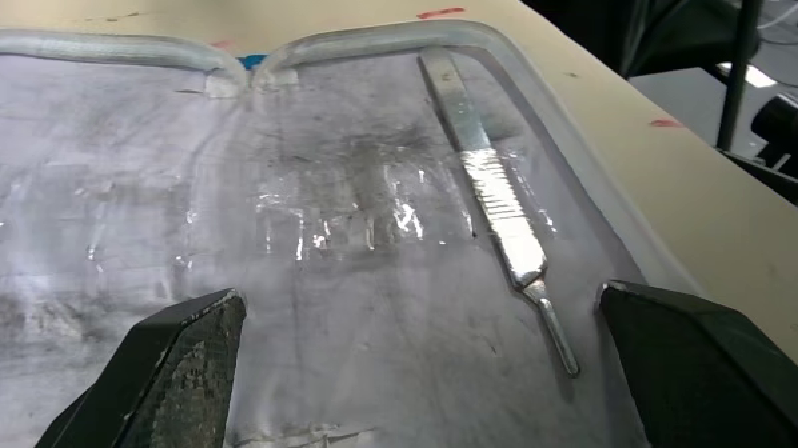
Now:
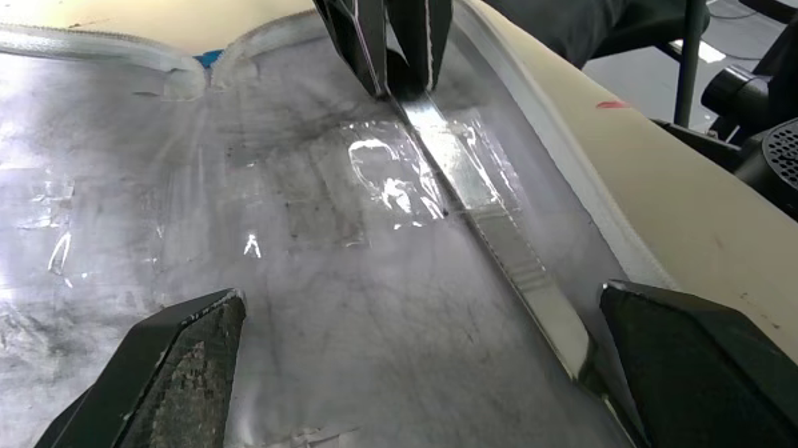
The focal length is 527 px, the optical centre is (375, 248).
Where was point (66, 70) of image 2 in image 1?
[115, 72]
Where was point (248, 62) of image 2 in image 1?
[290, 69]
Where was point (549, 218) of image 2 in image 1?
[578, 243]
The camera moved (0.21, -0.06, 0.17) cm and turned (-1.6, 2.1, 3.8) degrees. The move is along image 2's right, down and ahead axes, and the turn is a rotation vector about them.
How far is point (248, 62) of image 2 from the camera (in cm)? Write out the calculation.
Match in image 1: (290, 69)
Lens distortion: small
With the camera's turn undone = (290, 69) rotated by (1.6, -2.1, -3.8) degrees = (257, 58)
Parallax in x = 257 - 248 = 9 px, too small to triangulate
Estimated depth ≈ 15.5 cm
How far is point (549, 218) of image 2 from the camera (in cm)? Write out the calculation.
Match in image 1: (578, 243)
Lens distortion: small
With the camera's turn undone = (578, 243) rotated by (1.6, -2.1, -3.8) degrees = (555, 216)
Parallax in x = 555 - 549 = 6 px, too small to triangulate
Estimated depth ≈ 11.3 cm
